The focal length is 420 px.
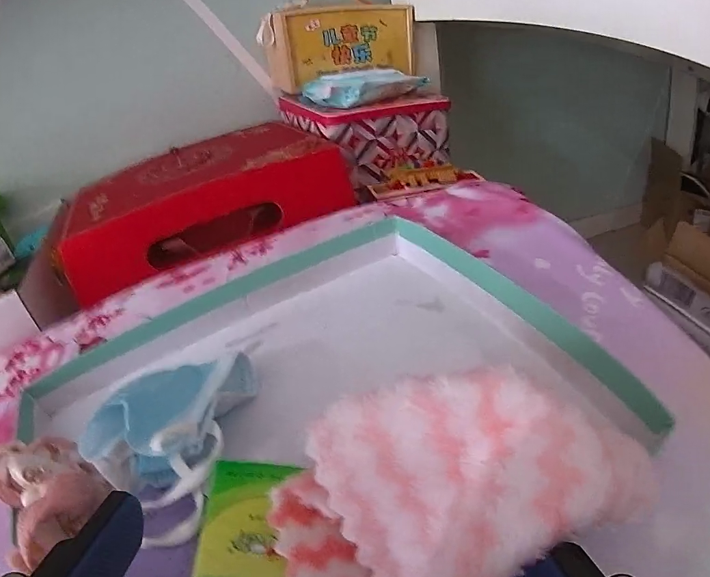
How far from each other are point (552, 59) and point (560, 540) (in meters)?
1.091

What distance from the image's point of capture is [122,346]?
243 millimetres

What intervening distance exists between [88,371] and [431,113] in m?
0.534

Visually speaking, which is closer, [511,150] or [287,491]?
[287,491]

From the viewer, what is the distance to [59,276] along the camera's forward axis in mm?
438

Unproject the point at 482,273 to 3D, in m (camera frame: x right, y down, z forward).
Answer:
(0.079, -0.011, 0.255)

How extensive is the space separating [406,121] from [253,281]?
1.275 feet

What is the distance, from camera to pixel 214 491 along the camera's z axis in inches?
5.59

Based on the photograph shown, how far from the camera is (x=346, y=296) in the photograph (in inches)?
11.27

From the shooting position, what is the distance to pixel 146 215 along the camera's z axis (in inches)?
15.94

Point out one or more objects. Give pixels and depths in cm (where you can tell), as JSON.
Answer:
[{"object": "fluffy pink-and-white cloth", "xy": [471, 478]}, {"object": "crumpled blue mask", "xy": [163, 416], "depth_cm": 16.3}, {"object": "tray", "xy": [532, 314], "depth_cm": 22.3}]

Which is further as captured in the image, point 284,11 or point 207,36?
point 207,36

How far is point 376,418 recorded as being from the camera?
0.420 ft

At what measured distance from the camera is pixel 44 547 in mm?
116

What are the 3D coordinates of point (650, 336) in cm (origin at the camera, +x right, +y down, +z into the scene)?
(20.1, 2.1, 23.4)

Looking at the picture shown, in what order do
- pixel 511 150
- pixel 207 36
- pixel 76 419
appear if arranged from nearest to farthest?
1. pixel 76 419
2. pixel 207 36
3. pixel 511 150

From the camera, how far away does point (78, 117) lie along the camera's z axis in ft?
1.696

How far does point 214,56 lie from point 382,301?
0.542m
